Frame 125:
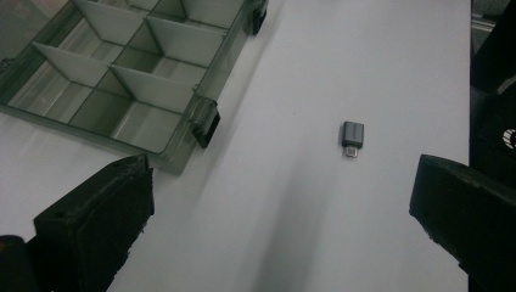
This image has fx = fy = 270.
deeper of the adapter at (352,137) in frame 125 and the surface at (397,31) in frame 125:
The surface at (397,31) in frame 125
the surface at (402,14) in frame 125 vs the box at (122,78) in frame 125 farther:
The surface at (402,14) in frame 125
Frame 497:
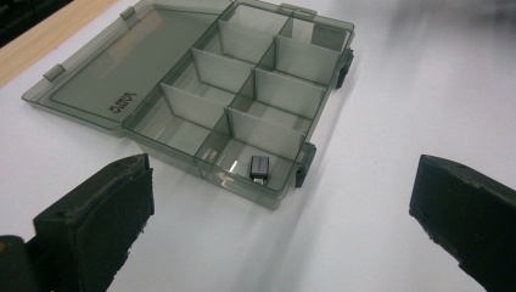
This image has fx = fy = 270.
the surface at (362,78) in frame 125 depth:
8.8 inches
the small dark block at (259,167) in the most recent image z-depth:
8.4 inches
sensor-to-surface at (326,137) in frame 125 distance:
7.9 inches
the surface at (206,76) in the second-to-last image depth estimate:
6.7 inches
